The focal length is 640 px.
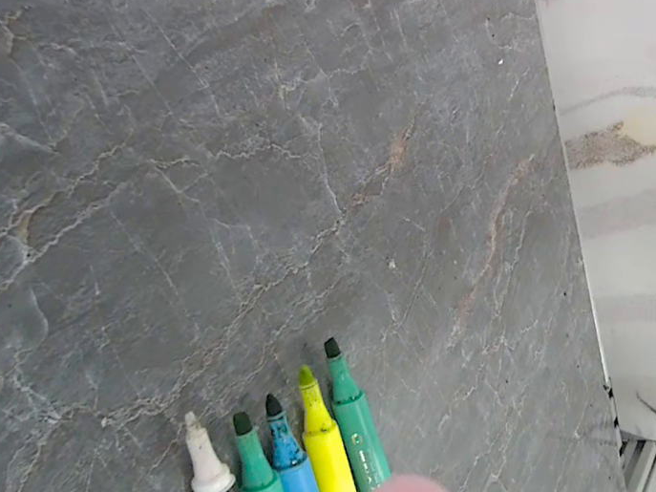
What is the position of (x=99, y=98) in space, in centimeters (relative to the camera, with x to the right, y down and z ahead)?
(-7.1, -4.4, 21.8)

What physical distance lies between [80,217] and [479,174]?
0.27 metres

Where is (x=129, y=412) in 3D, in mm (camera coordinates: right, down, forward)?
(-61, 49, 216)

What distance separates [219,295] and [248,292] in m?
0.01

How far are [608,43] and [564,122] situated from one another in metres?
0.08

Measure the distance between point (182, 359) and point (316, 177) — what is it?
0.10m

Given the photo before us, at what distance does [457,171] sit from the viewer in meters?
0.39

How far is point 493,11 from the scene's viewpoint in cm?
44.8

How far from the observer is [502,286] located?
1.372ft

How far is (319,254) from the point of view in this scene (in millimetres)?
288

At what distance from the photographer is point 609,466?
542 mm

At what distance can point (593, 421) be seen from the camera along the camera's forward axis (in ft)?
1.71

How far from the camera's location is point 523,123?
470 mm

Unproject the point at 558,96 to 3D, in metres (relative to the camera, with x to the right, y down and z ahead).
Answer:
(0.233, -0.140, 0.610)

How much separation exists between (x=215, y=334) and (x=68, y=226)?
0.06 metres

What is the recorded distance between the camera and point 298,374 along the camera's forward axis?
272 millimetres

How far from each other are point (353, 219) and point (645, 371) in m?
0.48

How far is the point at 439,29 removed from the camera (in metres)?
0.39
